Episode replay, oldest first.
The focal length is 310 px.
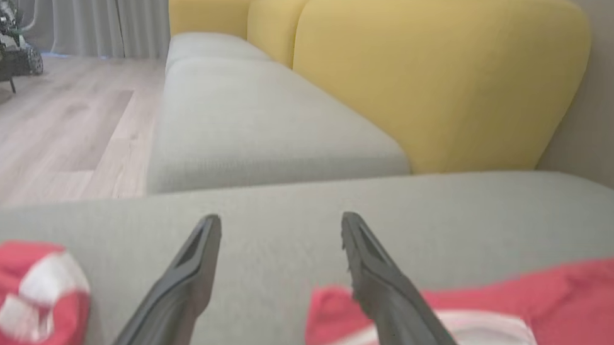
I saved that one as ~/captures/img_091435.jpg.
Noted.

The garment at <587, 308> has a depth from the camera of two hundred forty-four millimetres.
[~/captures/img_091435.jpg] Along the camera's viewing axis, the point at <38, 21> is two thousand seven hundred sixty-four millimetres out.
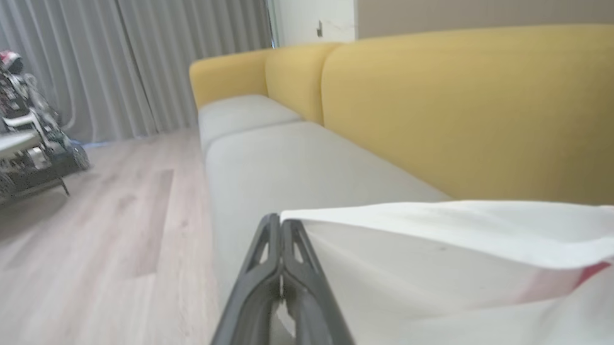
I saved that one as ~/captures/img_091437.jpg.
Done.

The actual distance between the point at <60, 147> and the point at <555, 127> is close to two thousand nine hundred thirty-nine millimetres.
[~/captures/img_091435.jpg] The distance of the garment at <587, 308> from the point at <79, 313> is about three hundred seventy-one millimetres.
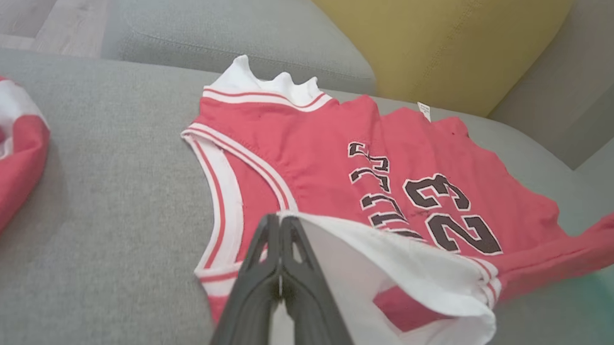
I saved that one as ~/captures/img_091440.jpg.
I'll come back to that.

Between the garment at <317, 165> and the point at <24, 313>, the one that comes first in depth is the point at <24, 313>.
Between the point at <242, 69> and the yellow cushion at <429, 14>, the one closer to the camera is the point at <242, 69>.
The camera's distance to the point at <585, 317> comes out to three hundred one millimetres.
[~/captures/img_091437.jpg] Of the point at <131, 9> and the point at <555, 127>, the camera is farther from the point at <131, 9>.
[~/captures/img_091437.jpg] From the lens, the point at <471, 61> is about seven hundred six millimetres away.
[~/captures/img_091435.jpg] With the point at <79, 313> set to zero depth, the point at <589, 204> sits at three hundred twenty millimetres.
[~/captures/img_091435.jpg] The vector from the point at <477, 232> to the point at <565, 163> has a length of five hundred seventy-one millimetres.
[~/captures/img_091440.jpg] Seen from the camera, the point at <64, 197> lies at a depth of one hundred eighty-two millimetres.
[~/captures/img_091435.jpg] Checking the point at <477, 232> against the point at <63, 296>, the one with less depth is the point at <63, 296>.
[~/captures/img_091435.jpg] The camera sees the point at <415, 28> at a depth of seven hundred sixty-one millimetres.
